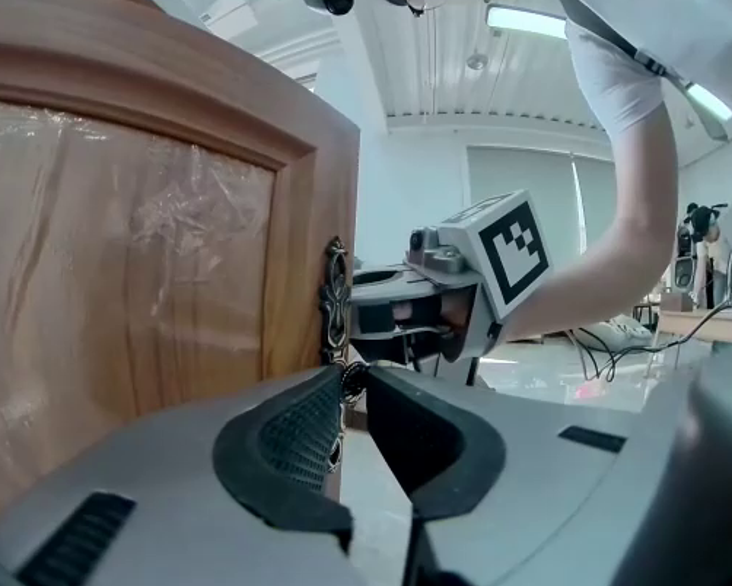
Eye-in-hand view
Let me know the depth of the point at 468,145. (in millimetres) The point at 468,145 sits about 2568 mm away.
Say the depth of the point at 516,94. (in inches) Depth: 72.3 in.
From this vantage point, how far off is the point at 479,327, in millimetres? Its depth is about 158 mm.
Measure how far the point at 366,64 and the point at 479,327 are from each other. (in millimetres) Just about 2710 mm.
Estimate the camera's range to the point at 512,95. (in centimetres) Maybe 188.4 cm.
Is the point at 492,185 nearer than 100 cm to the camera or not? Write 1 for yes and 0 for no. 0
